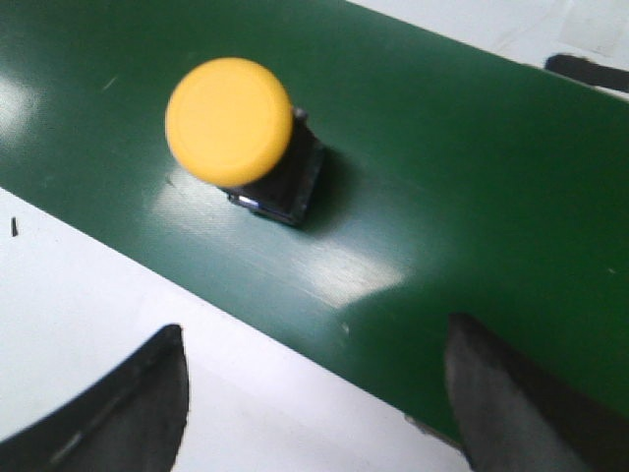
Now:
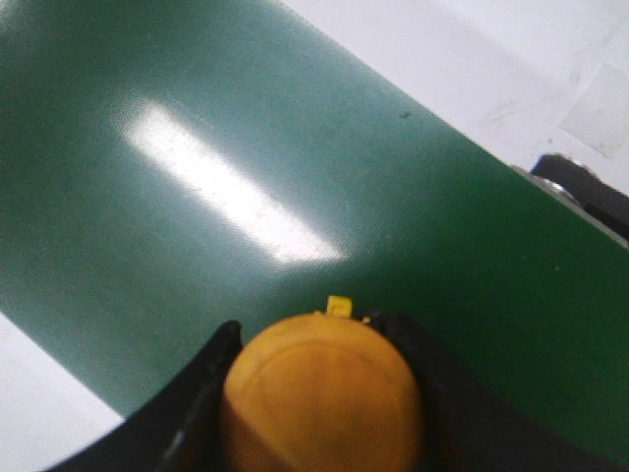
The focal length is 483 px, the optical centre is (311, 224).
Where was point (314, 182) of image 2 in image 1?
[363, 113]
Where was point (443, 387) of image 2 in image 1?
on the gripper
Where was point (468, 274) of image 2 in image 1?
[503, 154]
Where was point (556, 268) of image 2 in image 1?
[575, 132]
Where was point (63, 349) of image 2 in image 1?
[198, 284]
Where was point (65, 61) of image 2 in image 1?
[153, 71]
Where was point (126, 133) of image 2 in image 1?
hidden
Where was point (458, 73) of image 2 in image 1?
[460, 18]
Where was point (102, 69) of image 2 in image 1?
[182, 70]
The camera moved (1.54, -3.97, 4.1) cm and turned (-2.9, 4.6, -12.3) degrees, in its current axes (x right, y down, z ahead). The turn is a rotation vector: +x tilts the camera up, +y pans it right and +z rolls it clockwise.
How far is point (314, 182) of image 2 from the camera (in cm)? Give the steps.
In image 1: (363, 113)
Lens distortion: small
With the camera's turn undone = (363, 113) rotated by (2.9, -4.6, 12.3) degrees = (350, 98)
Disparity in y = 98 - 182 = -84 px
Pixels from centre = 98 - 224 = -126 px
Depth = (focal length * move down - pixels from centre * move ahead) / disparity = (483 * (-3.97) - (-126) * 4.1) / (-84) = (-1917.51 - (-516.6)) / (-84) = -1400.91 / (-84) = 16.7 cm
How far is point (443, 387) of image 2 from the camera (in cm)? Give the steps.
In image 1: it moves with the camera, so can't triangulate
Depth by eye ≈ 8.1 cm
